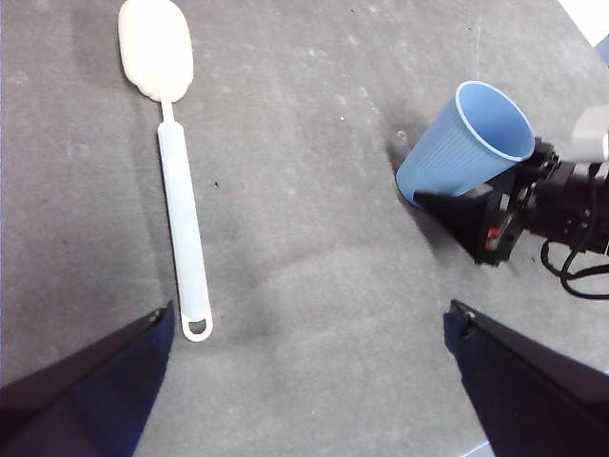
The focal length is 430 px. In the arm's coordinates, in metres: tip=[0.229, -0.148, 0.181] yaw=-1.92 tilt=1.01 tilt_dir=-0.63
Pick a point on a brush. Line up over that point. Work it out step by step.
Brush: pixel (180, 218)
Spot straight below the gripper: (198, 417)
Error right in the picture ~ -0.035 m
Error up in the picture ~ 0.120 m
Picture right, in the arm's axes = (cos(yaw), sin(yaw)) = (cos(-1.92), sin(-1.92)) = (-0.342, -0.940)
Picture up, in the arm's axes = (-sin(yaw), cos(yaw)) = (0.940, -0.342)
Move = error right * picture right + error up * picture up = -0.035 * (-0.342, -0.940) + 0.120 * (0.940, -0.342) = (0.125, -0.008) m
Target = tip + move = (0.229, -0.148) + (0.125, -0.008) = (0.354, -0.156) m
Length of the move = sqrt(0.125**2 + (-0.008)**2) = 0.125 m
Lined up before the move (within 0.02 m)? 0.125 >= 0.02, so no
